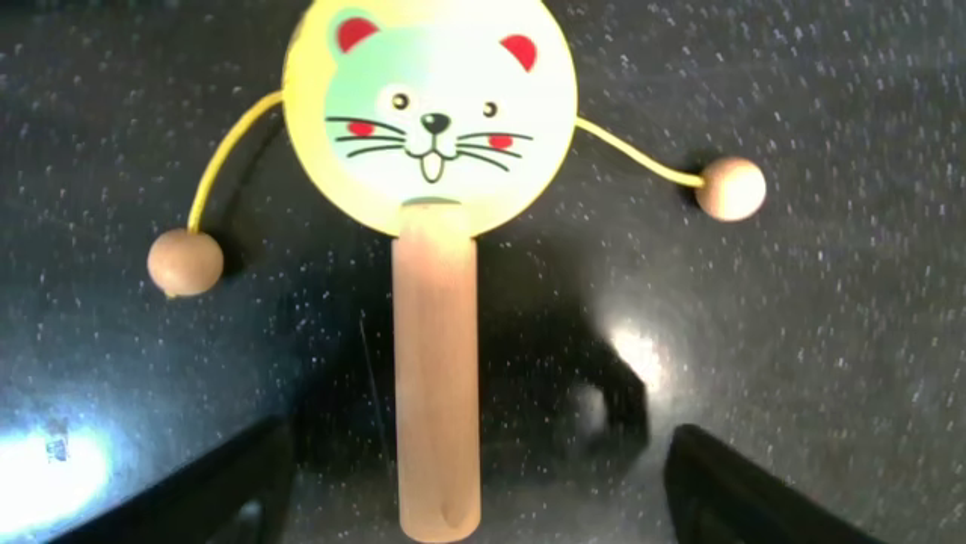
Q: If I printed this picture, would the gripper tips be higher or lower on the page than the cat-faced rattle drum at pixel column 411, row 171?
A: lower
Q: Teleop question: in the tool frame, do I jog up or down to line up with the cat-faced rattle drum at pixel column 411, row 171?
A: up
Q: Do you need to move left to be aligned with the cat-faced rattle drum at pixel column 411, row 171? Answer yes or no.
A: yes
